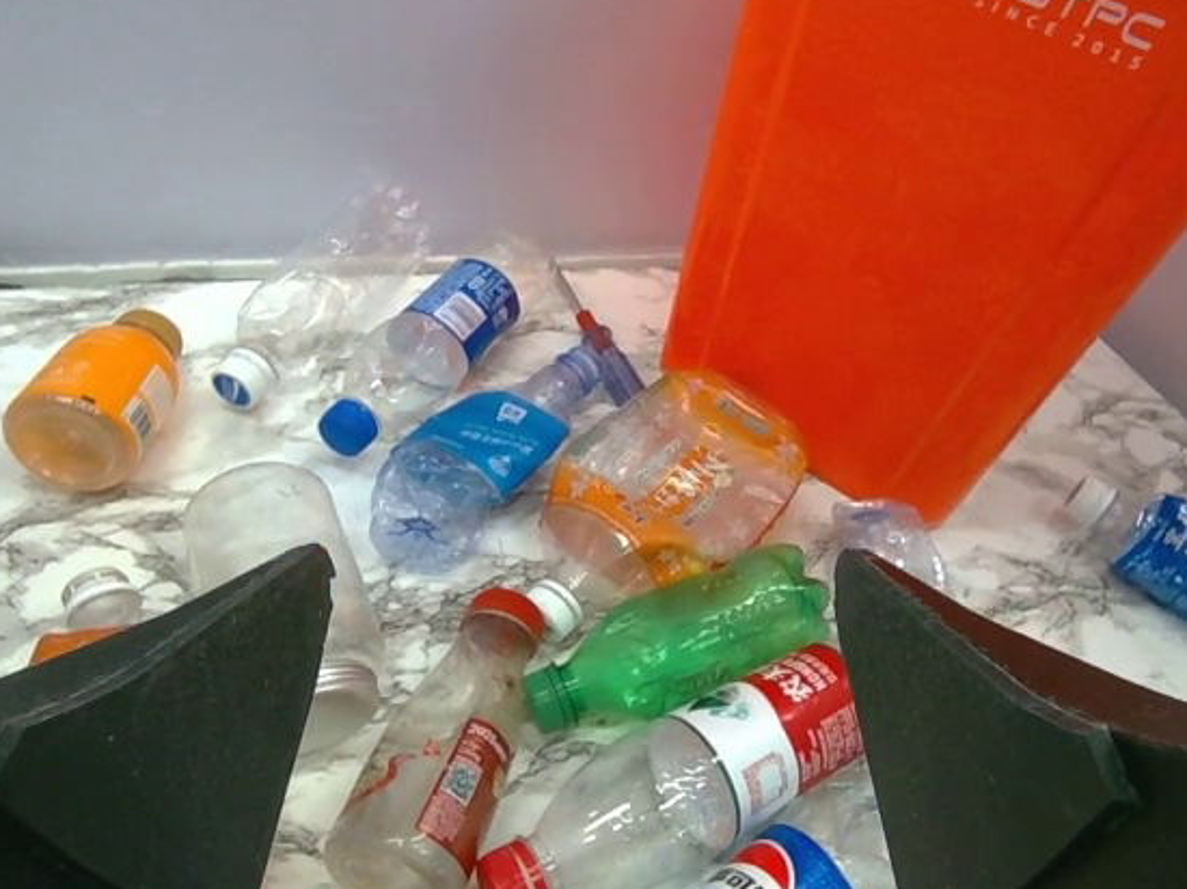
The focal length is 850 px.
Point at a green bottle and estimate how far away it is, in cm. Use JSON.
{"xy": [683, 639], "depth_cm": 41.3}
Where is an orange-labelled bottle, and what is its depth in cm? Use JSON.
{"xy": [83, 424], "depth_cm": 42.3}
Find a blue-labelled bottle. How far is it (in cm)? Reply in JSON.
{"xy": [471, 456], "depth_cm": 47.1}
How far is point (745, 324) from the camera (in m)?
0.55
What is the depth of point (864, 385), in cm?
52.4
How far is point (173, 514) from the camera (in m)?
0.46
